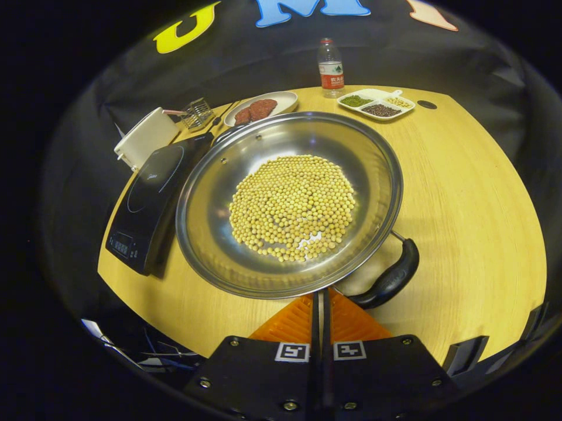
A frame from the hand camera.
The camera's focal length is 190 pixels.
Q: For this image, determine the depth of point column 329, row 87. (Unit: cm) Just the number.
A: 38.8
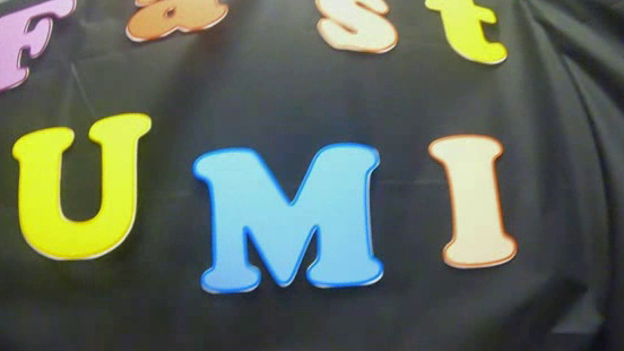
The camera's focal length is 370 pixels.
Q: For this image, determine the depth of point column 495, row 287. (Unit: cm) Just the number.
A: 65.3
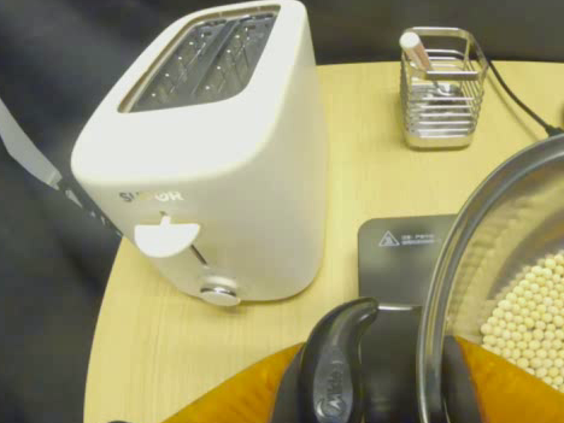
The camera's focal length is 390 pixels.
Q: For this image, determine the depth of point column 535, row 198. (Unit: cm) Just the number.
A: 17.9
